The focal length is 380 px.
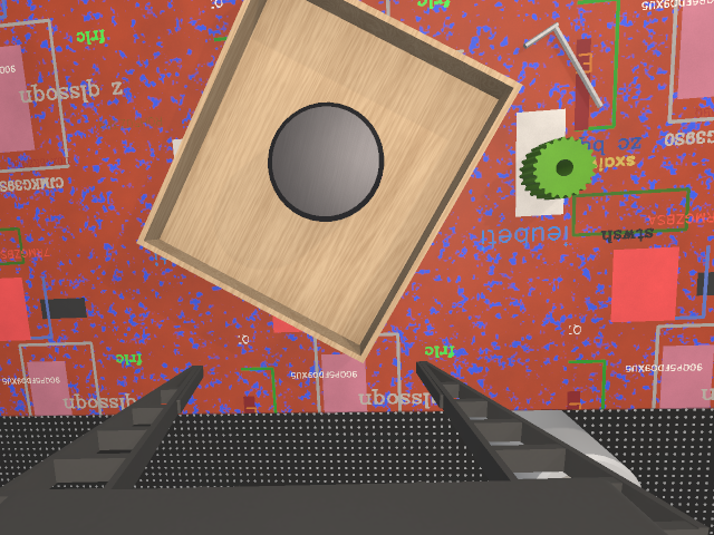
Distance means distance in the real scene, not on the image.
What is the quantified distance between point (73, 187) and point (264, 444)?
121.7 centimetres

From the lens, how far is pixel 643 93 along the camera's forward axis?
0.313 metres

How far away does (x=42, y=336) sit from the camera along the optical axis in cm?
31.6

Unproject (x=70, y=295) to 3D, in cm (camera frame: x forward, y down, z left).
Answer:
(31.2, 2.6, 26.0)

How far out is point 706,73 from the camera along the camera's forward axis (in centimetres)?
31.3

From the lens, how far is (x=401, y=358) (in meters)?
0.332

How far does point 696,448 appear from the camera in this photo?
53.35 inches

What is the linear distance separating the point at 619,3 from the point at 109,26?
1.286 feet

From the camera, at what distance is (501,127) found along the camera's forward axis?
1.021ft

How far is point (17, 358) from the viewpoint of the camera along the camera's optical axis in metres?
0.317

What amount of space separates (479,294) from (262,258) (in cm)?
18.2

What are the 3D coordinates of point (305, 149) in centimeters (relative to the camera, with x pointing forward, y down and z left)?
(27.0, -8.5, 4.0)

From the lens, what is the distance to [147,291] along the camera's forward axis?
0.315 meters

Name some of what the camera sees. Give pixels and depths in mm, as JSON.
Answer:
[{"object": "gear", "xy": [568, 167], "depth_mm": 301}, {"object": "tray", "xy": [237, 198], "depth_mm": 306}, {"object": "hex key", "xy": [570, 56], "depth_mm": 304}, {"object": "can", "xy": [326, 162], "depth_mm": 271}]

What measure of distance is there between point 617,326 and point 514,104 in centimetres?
19.6
